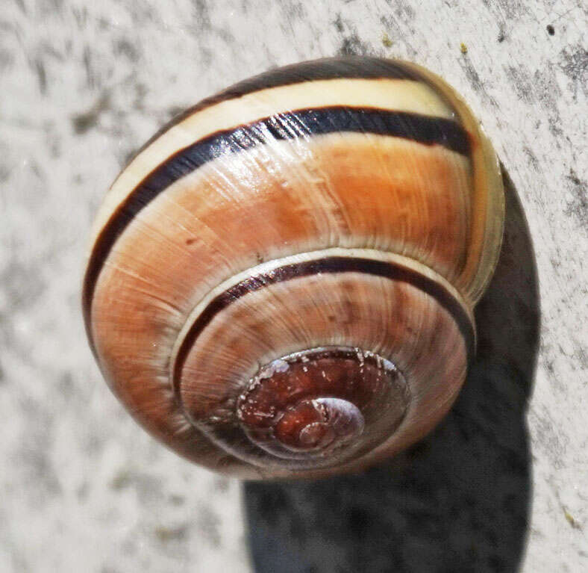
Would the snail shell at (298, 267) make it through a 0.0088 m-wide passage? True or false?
False.
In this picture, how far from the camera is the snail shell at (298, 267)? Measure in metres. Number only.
0.061
